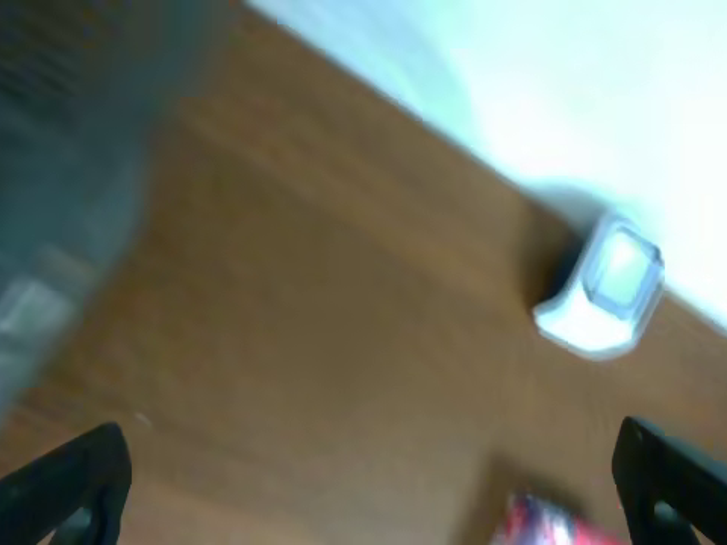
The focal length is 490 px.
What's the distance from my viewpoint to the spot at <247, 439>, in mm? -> approximately 415 millimeters
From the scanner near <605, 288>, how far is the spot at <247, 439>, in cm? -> approximately 36.9 centimeters
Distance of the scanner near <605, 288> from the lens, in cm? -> approximately 48.6 centimeters
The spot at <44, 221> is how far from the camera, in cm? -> approximately 37.8 centimeters
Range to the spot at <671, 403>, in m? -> approximately 0.576 meters
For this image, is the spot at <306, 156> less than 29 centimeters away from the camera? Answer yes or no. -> no
